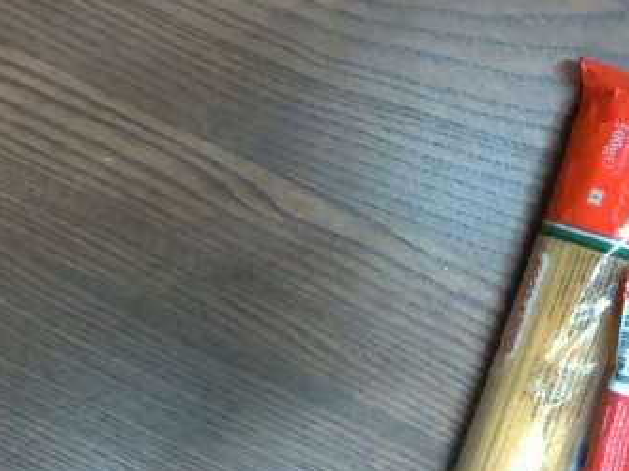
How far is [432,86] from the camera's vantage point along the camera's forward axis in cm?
24.8

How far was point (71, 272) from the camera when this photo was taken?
0.253m

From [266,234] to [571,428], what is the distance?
135 mm

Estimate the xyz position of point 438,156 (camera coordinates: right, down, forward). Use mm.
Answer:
(50, -32, 251)

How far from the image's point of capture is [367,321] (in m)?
0.257

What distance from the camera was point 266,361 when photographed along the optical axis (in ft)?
0.846

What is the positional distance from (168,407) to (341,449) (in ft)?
0.243

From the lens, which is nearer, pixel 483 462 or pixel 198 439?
pixel 483 462

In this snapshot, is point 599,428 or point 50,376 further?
point 50,376

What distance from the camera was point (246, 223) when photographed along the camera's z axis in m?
0.252

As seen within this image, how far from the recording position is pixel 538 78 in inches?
9.77

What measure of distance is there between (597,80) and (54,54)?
21.5 cm

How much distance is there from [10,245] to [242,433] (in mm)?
124

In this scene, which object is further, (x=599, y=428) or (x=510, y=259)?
(x=510, y=259)

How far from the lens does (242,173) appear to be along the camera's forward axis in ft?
0.821

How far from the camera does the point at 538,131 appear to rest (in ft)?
0.821

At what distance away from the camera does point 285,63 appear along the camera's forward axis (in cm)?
24.6

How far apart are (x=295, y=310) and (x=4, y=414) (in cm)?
13.0

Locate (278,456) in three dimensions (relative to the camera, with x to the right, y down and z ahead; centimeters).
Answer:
(-1.5, 9.2, 26.2)

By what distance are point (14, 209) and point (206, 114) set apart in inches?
3.48

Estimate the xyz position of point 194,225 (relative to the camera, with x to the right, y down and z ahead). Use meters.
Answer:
(-0.049, -0.004, 0.252)
